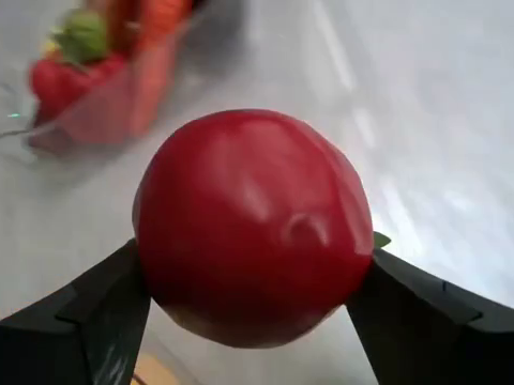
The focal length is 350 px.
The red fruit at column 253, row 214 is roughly 6 cm across.
